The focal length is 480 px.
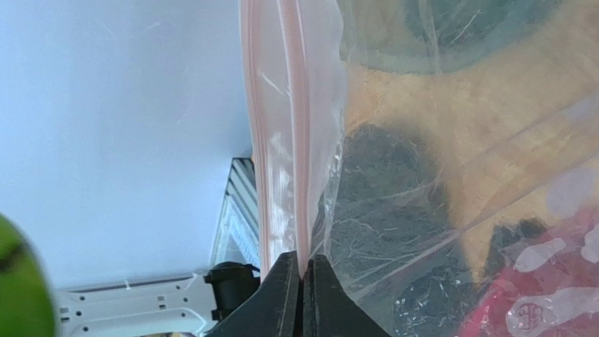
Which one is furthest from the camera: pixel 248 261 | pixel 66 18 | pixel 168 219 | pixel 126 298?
pixel 168 219

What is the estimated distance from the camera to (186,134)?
2.768ft

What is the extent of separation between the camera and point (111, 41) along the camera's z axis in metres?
0.703

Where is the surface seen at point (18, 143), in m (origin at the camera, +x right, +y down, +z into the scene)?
(-0.428, -0.038, 0.732)

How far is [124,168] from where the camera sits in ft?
2.727

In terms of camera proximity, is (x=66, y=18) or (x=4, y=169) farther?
(x=4, y=169)

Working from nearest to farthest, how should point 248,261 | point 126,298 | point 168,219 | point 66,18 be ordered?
1. point 126,298
2. point 66,18
3. point 248,261
4. point 168,219

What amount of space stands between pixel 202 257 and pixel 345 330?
995mm

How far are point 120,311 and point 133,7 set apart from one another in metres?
0.420

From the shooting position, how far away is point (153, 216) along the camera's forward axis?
0.918 metres

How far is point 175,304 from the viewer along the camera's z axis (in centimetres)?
56.4

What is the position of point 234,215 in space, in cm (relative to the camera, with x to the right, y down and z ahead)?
(-12.5, 9.1, 91.7)

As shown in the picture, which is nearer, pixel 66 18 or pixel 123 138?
pixel 66 18

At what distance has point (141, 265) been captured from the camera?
3.199 ft

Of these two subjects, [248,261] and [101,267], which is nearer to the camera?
[248,261]

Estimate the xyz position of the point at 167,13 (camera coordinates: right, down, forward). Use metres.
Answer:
(-0.191, -0.223, 0.713)

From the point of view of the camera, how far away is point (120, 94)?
753 millimetres

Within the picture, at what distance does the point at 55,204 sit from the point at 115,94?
0.754 ft

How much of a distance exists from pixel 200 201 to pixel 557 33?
0.717 meters

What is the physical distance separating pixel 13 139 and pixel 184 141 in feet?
0.856

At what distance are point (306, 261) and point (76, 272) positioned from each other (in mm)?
918

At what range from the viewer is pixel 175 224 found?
0.951 m

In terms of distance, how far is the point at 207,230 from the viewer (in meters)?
0.996
